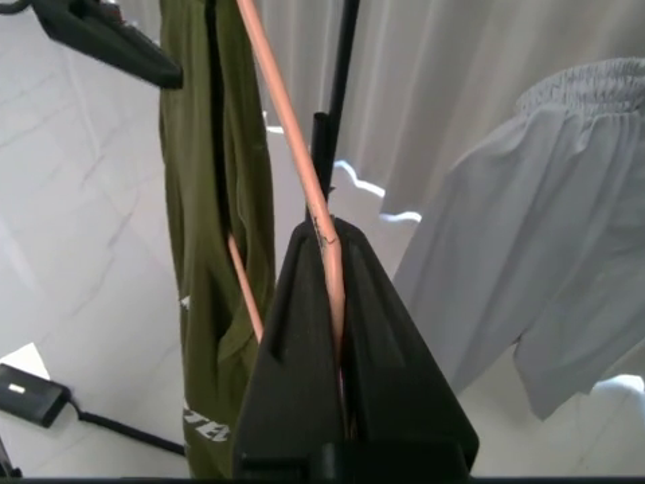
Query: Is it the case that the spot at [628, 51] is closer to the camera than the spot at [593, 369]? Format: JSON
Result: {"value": false}
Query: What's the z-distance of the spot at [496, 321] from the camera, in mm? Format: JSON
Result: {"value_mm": 597}
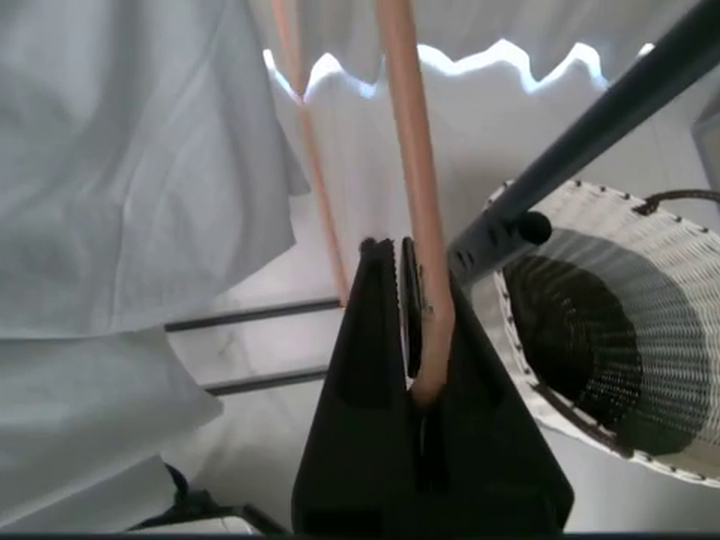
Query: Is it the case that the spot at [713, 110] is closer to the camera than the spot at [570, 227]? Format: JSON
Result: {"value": false}
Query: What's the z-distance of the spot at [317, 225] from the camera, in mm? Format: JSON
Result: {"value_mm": 1100}
